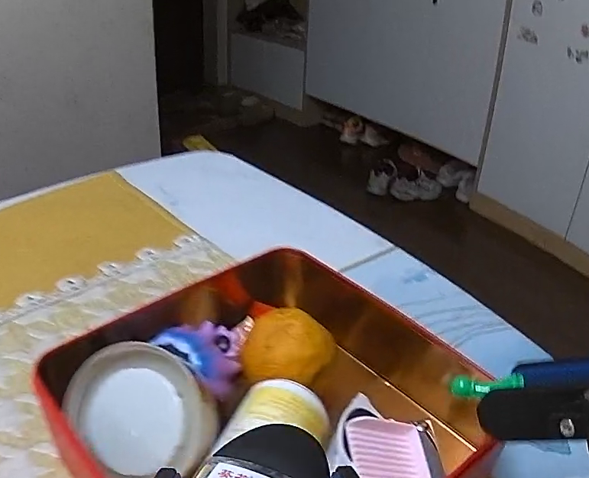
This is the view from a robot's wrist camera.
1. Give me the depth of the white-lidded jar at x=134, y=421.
approx. 0.254 m
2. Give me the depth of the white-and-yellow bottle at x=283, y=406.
approx. 0.261 m
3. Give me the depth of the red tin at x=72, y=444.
approx. 0.223 m
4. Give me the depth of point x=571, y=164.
approx. 1.784 m
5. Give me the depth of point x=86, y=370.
approx. 0.264 m
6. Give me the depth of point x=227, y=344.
approx. 0.315 m
